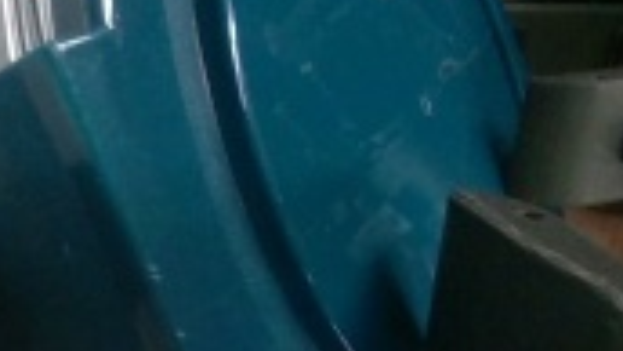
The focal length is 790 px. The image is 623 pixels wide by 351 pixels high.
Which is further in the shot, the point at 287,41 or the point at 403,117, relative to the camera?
the point at 403,117

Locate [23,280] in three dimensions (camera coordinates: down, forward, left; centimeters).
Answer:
(0.9, 6.8, 2.6)

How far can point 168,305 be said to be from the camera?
2.58 inches

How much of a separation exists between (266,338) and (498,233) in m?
0.029

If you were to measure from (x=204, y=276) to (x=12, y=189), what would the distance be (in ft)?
0.062

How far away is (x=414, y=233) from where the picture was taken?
0.115 metres

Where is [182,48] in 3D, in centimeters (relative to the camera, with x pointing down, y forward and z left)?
(-1.2, 7.8, 1.3)

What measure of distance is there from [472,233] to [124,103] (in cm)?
4.5

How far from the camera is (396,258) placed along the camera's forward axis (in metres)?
0.108

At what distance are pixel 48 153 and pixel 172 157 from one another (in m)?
0.012

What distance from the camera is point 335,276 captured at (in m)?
0.092

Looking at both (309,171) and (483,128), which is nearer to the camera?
(309,171)

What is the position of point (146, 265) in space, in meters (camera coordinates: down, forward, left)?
(0.008, 0.065, 0.014)

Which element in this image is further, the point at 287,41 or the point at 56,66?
the point at 287,41

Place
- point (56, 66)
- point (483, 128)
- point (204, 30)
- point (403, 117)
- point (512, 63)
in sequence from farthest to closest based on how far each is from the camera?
point (512, 63) → point (483, 128) → point (403, 117) → point (204, 30) → point (56, 66)

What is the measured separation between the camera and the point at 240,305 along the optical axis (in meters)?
0.074

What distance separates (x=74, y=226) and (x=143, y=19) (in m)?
0.021

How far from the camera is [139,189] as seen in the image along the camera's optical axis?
0.218 feet

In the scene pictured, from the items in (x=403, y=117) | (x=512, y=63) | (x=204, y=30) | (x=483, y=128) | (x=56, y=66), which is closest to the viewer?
(x=56, y=66)

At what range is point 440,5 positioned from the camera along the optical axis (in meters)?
0.151

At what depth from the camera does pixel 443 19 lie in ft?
0.495

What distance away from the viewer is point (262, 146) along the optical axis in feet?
0.270
